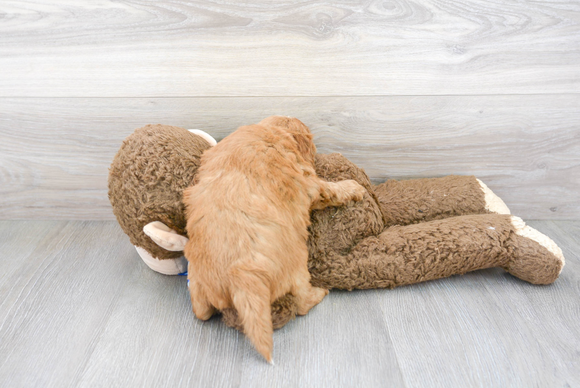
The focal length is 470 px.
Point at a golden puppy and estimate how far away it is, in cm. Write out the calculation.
Pixel: (256, 224)
Opposite edges: (244, 331), (277, 116)
Size in the image = √((277 - 244)² + (331 - 116)²) = 218 px
Physical size ≈ 26.3 cm
Depth = focal length × physical size / size in the image = 470 × 26.3 / 218 = 56.7 cm
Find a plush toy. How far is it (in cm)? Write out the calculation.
Pixel: (335, 233)
Opposite edges: (108, 183), (563, 258)
Size in the image = √((563 - 108)² + (258 - 183)²) = 461 px
Physical size ≈ 63.5 cm
Depth = focal length × physical size / size in the image = 470 × 63.5 / 461 = 64.7 cm
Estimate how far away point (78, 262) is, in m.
0.751
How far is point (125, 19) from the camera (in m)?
0.722
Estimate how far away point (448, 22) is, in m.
0.718
